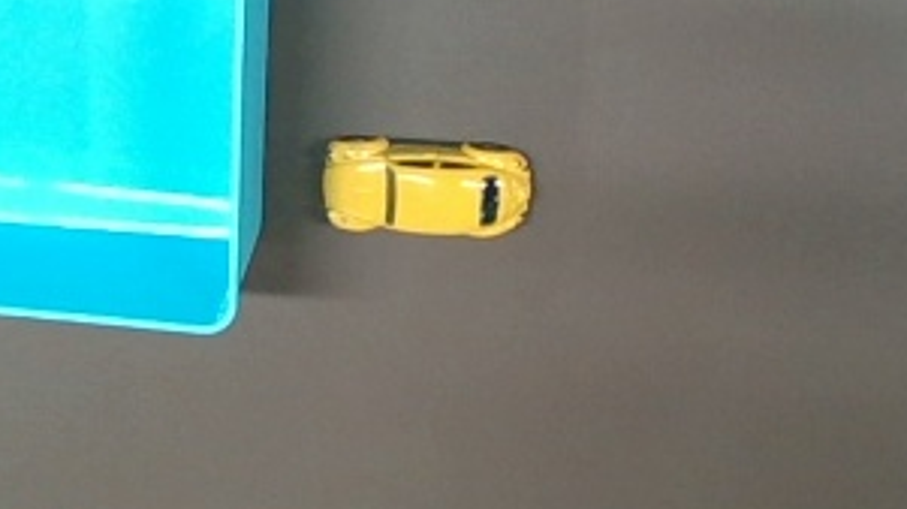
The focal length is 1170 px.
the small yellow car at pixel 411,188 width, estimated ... 0.046 m
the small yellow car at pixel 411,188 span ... 0.106 m
